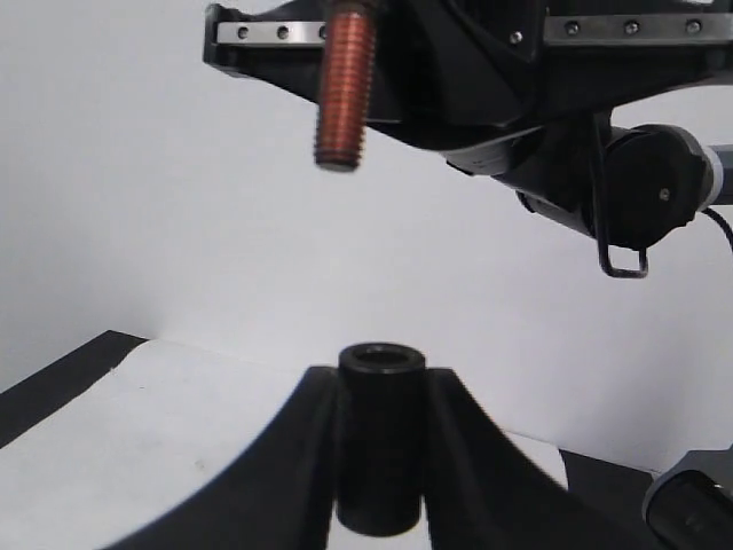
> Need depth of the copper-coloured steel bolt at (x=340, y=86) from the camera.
118 millimeters.
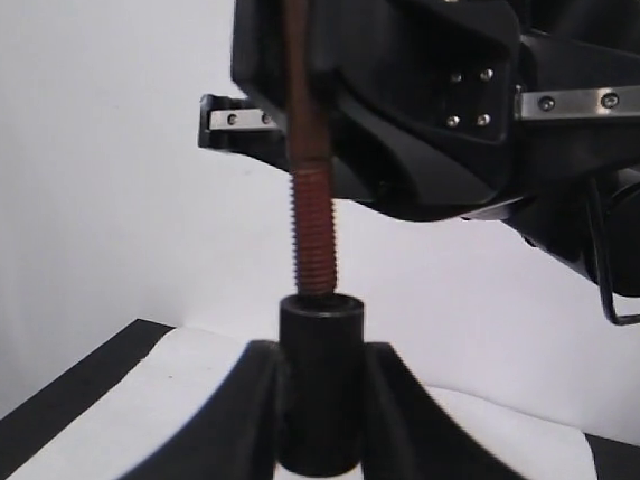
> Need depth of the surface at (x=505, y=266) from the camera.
676 millimeters.
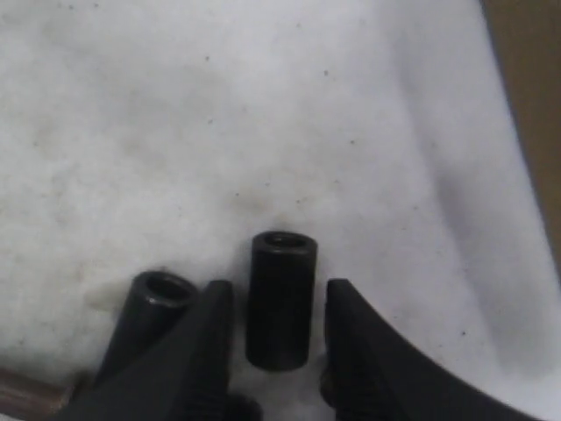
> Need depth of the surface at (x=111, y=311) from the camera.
120 millimeters.
